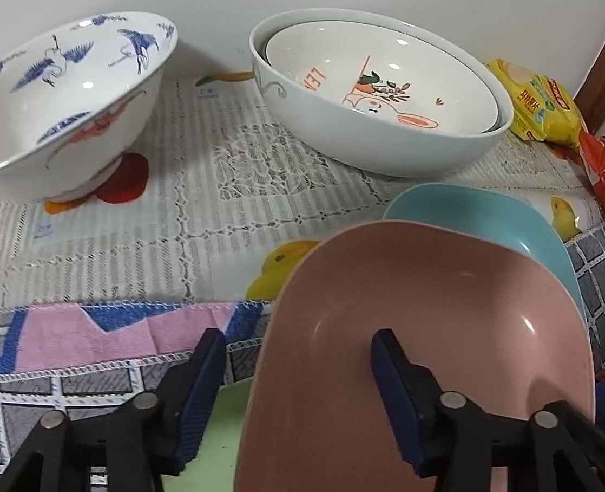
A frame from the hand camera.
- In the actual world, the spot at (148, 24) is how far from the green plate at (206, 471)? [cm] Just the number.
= 27
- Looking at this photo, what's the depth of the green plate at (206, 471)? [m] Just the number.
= 0.11
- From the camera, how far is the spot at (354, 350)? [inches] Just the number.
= 5
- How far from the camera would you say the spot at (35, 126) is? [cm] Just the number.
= 19
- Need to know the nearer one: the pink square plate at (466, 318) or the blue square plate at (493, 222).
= pink square plate
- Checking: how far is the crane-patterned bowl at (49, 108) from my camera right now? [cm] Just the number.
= 20
